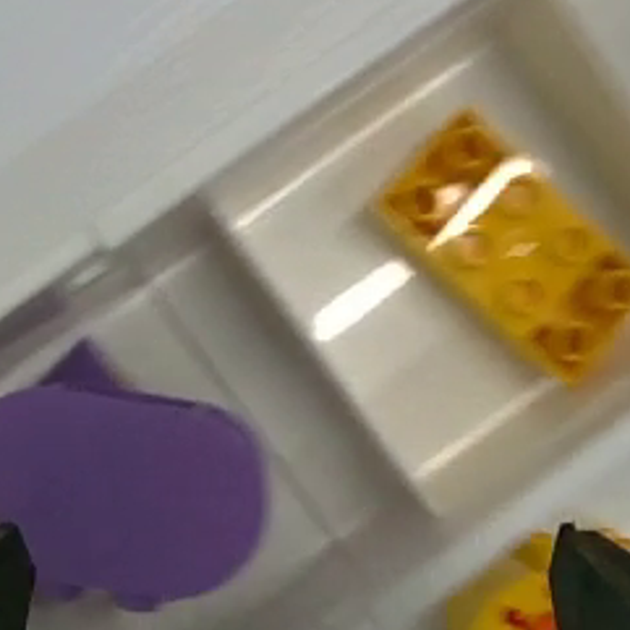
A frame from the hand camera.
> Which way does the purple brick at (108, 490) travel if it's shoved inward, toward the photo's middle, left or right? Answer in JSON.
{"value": "right"}
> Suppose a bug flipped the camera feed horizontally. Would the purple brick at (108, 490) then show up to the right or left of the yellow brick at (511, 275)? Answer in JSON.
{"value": "right"}
